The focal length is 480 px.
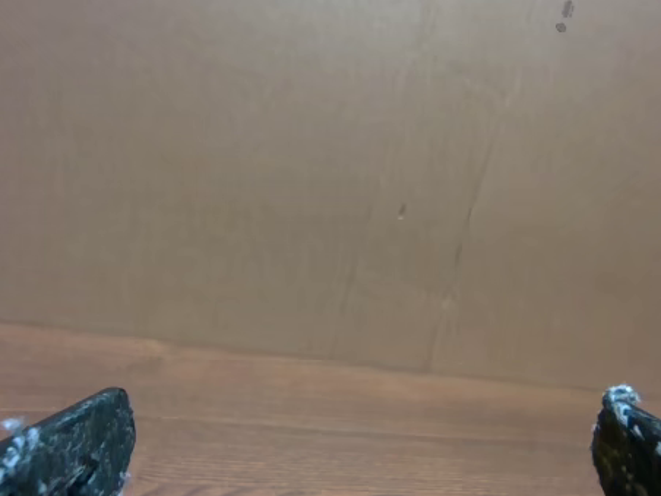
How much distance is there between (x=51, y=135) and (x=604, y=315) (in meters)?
0.809

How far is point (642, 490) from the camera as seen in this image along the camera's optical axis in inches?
3.00

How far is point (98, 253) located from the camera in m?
0.597

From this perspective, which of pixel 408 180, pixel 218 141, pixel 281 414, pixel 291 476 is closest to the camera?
pixel 291 476

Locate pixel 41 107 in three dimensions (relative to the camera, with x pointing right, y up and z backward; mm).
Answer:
(-318, 155, -550)

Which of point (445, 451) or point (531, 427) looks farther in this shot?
point (531, 427)

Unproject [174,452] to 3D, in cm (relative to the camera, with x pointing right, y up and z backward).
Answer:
(-13.9, -18.4, -43.6)

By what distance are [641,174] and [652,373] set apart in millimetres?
357

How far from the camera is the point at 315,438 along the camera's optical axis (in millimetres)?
494

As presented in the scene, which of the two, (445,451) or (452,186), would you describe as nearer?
(445,451)

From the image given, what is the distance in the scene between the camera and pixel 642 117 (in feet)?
2.141

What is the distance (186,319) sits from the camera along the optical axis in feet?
2.075

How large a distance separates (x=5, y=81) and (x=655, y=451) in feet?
2.141

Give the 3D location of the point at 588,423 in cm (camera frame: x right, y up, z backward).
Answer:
(36.3, -24.7, -63.6)

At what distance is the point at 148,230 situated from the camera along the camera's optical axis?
0.598m

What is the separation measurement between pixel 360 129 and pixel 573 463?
18.97 inches

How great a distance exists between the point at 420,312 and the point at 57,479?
0.630 meters

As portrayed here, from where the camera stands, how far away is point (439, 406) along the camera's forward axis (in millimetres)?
606

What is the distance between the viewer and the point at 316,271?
0.642 m

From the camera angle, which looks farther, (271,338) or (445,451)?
(271,338)

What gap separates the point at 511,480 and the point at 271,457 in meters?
0.253

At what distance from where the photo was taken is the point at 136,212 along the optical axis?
1.940ft

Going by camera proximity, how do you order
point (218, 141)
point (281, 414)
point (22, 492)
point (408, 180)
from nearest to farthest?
point (22, 492)
point (281, 414)
point (218, 141)
point (408, 180)
